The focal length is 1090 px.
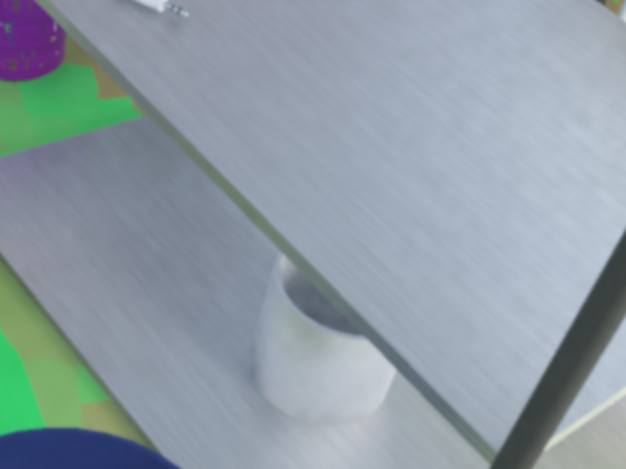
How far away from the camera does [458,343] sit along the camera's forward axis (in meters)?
0.421

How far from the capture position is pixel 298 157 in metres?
0.483

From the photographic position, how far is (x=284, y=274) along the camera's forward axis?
0.644 m

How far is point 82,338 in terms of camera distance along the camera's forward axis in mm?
640

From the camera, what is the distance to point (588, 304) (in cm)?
32.4

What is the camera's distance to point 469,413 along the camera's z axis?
15.57 inches

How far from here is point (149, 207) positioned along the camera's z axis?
2.412ft

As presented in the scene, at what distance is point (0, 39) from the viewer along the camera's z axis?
0.779 m
